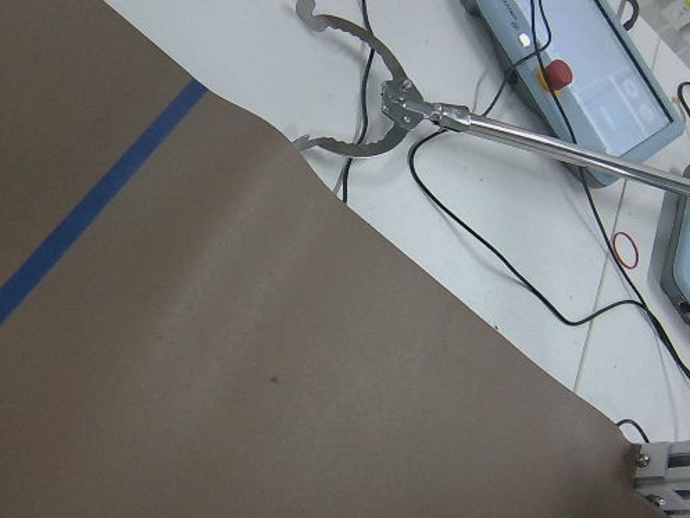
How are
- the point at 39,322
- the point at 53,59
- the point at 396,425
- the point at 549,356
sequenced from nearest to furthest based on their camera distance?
the point at 39,322, the point at 53,59, the point at 396,425, the point at 549,356

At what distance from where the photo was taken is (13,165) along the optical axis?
0.939ft

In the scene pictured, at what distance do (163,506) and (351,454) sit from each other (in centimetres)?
10.0

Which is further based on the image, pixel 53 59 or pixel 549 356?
pixel 549 356

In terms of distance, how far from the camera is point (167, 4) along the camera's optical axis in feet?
1.614

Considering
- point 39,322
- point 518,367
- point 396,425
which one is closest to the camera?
point 39,322

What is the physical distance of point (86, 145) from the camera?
1.011ft

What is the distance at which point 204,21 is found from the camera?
50.6 cm

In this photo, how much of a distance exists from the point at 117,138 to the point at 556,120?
0.492 meters

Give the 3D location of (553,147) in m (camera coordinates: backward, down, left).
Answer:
(-0.631, -0.107, -0.200)

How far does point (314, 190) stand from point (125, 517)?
197 millimetres

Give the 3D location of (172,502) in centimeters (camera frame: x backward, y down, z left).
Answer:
(-27.5, 10.5, 7.5)

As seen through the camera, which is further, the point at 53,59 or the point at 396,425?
the point at 396,425

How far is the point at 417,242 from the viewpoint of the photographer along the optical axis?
552 millimetres

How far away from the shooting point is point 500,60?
69.5cm

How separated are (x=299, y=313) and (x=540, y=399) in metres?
0.176

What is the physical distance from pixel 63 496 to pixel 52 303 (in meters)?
0.081

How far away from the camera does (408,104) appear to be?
0.562m

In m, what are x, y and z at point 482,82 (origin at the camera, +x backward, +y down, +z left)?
(-0.671, -0.180, -0.140)

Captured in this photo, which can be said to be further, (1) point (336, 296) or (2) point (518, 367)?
(2) point (518, 367)

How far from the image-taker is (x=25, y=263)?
0.275 metres

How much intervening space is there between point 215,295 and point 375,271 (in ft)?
0.333

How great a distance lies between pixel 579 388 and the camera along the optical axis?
60.0 cm
